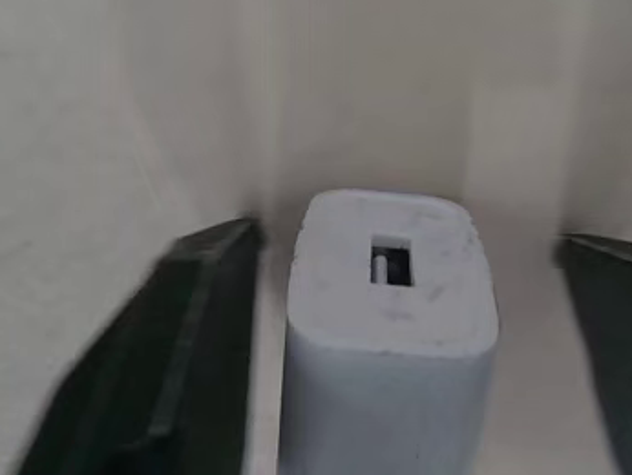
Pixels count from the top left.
For pixel (190, 196) versus pixel (309, 380), the deeper object is pixel (190, 196).
For pixel (92, 373) versus pixel (627, 70), the deeper object is pixel (627, 70).
Pixel (21, 97) appears at a camera distance of 100mm.
In this image, the depth of pixel (408, 333) is roughly 81mm.
